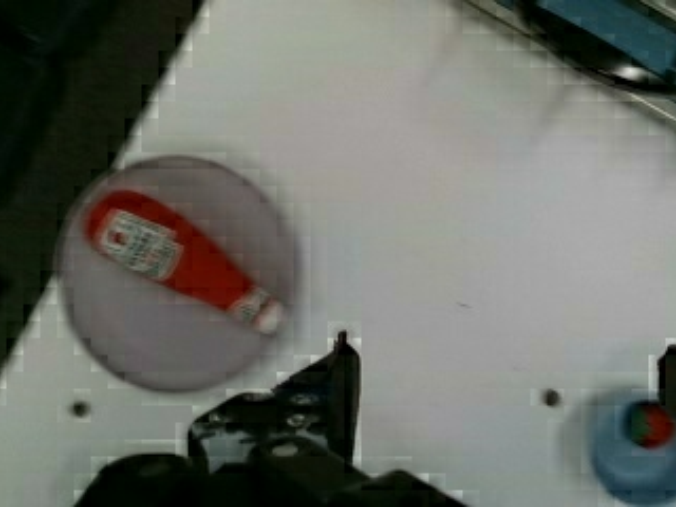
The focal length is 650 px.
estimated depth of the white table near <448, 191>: 25.5 inches
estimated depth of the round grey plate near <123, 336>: 24.7 inches
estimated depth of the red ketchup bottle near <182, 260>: 23.5 inches
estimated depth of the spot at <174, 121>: 24.8 inches
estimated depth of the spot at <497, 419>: 25.1 inches
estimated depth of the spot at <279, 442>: 4.1 inches
